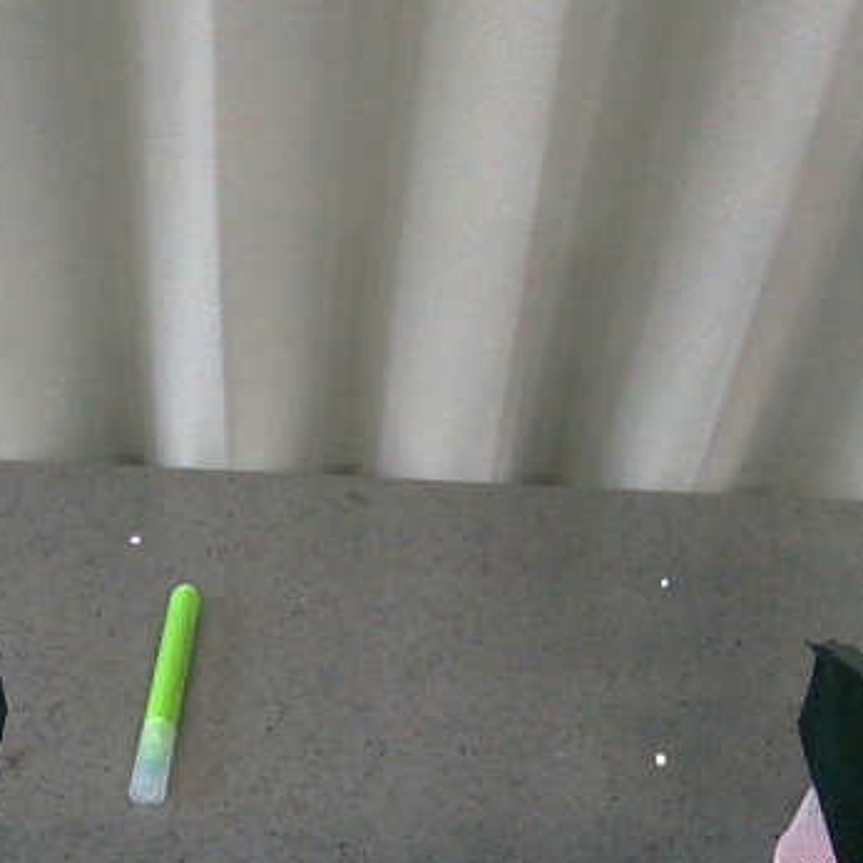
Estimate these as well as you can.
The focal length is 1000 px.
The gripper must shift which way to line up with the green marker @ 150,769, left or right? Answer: Looks like left.
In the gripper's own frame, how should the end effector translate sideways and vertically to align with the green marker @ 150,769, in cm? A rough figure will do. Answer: The gripper should go 8cm left and 26cm down.
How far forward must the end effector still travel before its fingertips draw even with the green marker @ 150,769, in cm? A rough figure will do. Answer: 23cm forward.
